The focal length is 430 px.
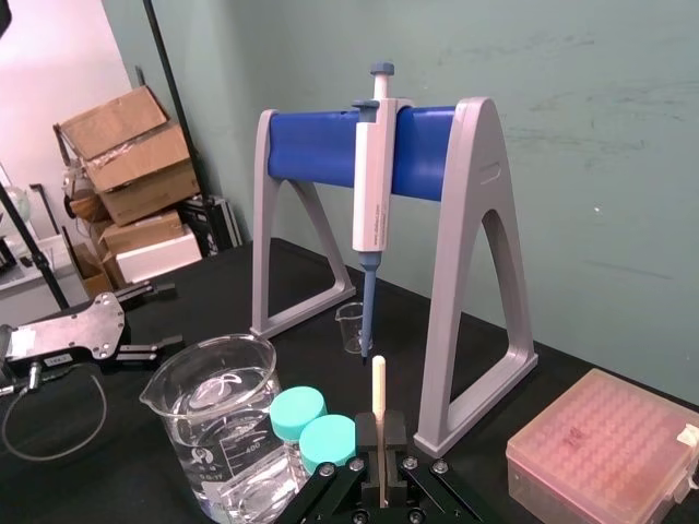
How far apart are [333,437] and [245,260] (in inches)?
25.22

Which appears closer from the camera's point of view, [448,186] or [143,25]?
[448,186]

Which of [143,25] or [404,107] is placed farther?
[143,25]

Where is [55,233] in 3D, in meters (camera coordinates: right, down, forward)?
(-1.647, -0.199, 2.350)

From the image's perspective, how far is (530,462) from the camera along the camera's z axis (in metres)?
0.28

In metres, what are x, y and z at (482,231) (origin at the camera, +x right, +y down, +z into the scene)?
(0.246, -0.071, 0.825)

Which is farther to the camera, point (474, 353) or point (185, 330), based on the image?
point (185, 330)

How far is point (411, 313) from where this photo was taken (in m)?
0.57

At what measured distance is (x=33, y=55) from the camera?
2100 millimetres

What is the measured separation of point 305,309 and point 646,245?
494 mm

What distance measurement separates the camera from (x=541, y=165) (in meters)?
0.69

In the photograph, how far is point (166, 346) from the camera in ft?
1.33

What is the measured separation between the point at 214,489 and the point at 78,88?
2.60m

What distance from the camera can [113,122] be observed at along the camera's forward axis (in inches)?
64.35

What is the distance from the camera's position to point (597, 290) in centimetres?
69.3

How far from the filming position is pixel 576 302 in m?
0.73

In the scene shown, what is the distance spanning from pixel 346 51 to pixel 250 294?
590mm

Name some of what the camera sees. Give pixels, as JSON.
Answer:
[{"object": "thermometer", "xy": [379, 381]}]
